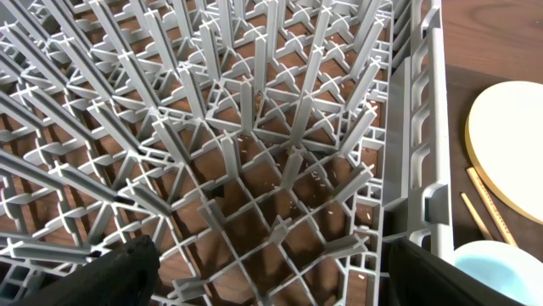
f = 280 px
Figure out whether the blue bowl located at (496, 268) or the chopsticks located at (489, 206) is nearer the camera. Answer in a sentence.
It looks like the blue bowl is nearer.
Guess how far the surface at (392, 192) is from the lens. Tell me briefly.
Looks like 26.0cm.
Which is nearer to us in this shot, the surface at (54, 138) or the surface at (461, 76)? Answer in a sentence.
I'd say the surface at (54, 138).
